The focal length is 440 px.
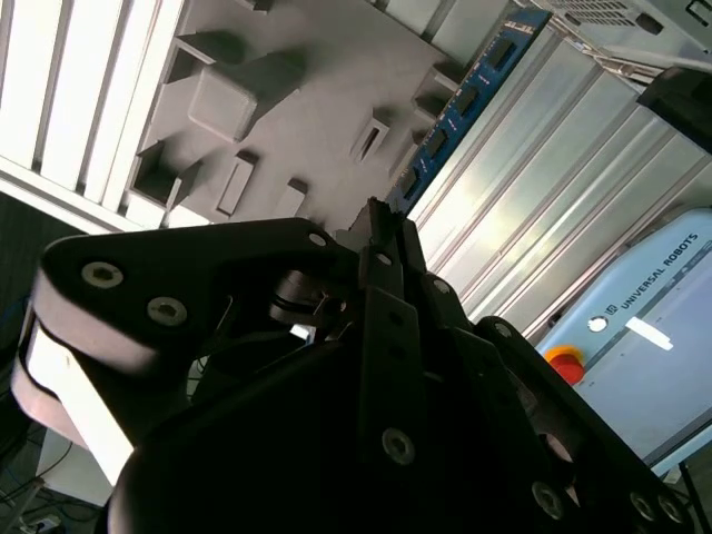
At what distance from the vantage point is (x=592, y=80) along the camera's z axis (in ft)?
1.046

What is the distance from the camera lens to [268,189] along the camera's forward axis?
374 mm

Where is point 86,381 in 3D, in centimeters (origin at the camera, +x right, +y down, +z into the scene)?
(-4.2, 1.8, 6.9)

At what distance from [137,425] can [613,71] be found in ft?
1.110

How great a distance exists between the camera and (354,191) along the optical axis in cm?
37.0

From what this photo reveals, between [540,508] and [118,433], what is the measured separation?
6.4 cm

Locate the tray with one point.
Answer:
(279,100)

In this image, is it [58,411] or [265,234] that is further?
[265,234]

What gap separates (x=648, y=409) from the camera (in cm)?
44.9

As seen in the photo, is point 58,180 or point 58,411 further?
point 58,180

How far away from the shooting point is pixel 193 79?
33.3cm

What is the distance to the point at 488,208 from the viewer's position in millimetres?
376

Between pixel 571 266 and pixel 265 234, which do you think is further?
pixel 571 266

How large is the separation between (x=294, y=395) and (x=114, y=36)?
1.187 feet

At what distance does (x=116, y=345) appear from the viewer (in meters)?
0.068

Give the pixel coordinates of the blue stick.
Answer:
(467,100)

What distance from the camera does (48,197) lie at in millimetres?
403

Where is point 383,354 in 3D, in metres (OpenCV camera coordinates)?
(0.005, 0.017, 0.082)

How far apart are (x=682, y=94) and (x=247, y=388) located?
0.220 meters
